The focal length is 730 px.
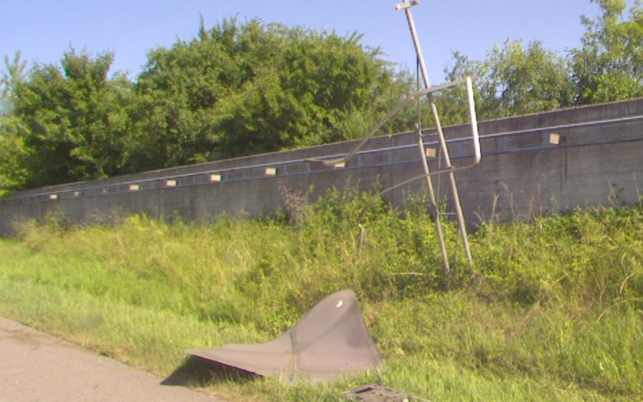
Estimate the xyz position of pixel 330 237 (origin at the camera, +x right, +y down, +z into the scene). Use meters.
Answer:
(0.18, 0.59, 12.39)

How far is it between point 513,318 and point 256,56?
15.7 m

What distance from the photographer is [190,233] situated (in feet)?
58.0

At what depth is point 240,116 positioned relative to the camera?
1931cm

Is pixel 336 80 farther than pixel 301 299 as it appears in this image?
Yes

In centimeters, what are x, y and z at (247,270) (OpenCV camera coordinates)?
(-123, 116, 1313)

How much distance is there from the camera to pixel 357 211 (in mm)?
12284

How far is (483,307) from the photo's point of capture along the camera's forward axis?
8610mm

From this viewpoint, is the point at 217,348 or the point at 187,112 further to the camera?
the point at 187,112

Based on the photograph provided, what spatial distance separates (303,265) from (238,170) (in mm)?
5555

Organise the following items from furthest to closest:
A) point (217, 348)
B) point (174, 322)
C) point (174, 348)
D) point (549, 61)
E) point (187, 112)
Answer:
point (187, 112) > point (549, 61) > point (174, 322) > point (217, 348) > point (174, 348)

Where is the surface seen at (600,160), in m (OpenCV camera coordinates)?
(3.65, -0.52, 9.14)

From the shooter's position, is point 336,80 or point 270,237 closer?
point 270,237

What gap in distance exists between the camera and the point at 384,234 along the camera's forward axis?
11.8 metres

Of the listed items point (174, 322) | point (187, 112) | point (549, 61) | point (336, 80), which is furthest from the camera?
point (187, 112)

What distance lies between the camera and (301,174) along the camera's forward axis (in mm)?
14609

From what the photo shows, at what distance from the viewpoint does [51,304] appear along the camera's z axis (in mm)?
13113

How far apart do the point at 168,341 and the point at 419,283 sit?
3.19m

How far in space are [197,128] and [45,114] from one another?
31.0 ft

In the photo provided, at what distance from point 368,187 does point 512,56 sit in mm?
3636

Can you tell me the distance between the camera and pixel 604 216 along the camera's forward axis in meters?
8.71

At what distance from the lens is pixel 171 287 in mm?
14422

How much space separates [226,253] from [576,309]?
28.9 feet
